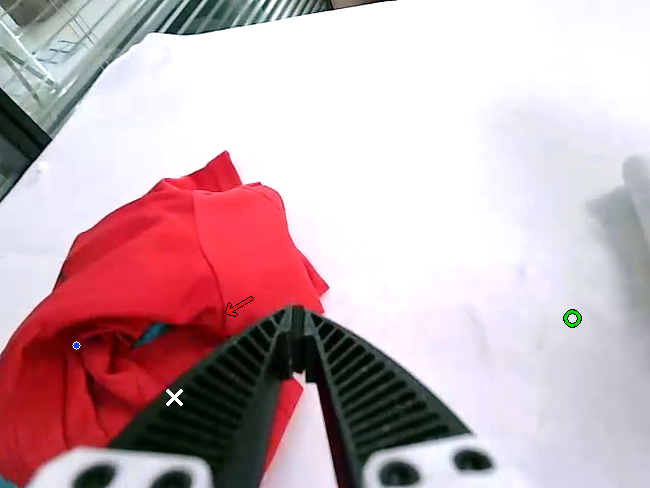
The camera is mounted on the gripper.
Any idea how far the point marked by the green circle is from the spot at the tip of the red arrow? 6.6 in
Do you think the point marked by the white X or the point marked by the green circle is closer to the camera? The point marked by the white X
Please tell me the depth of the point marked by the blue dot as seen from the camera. 8.5 in
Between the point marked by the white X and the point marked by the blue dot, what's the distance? 6.1 in
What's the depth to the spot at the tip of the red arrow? 8.9 in
